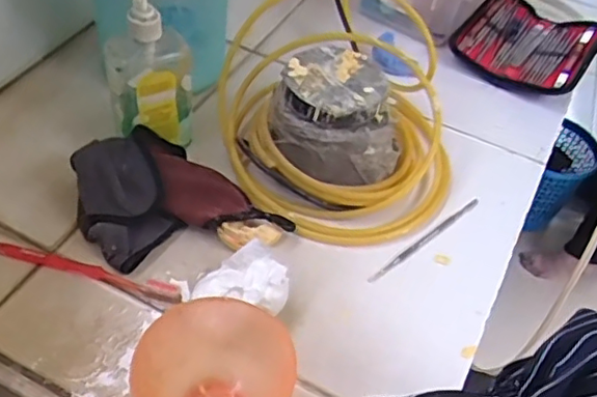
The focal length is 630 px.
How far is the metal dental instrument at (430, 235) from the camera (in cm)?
65.3
